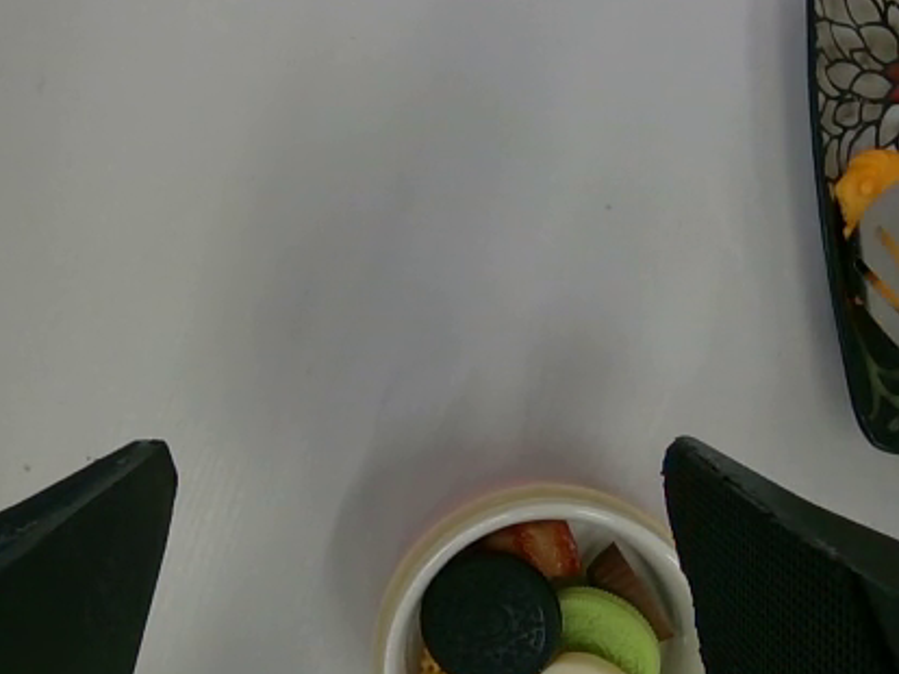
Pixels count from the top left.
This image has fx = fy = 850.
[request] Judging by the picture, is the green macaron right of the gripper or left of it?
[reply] right
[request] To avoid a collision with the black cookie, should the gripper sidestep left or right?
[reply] left
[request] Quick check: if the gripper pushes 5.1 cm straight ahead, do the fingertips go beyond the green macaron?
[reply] yep
